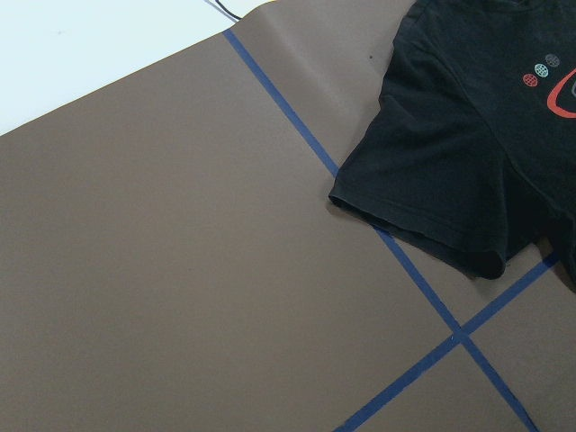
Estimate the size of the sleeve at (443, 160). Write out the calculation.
Real span ≈ 17.3 cm
Edge pixels: (371, 123), (526, 203)
Apparent span = √((526 - 371)² + (203 - 123)²) = 174 px
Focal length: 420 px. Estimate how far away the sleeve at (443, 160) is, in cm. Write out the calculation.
Distance from the camera = focal length · real span / apparent span = 420 · 17.3 / 174 = 41.8 cm
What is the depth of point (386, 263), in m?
0.40
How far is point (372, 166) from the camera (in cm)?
42.2
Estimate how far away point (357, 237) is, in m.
0.40
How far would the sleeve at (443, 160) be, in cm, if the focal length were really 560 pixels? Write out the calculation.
Distance from the camera = focal length · real span / apparent span = 560 · 17.3 / 174 = 55.7 cm
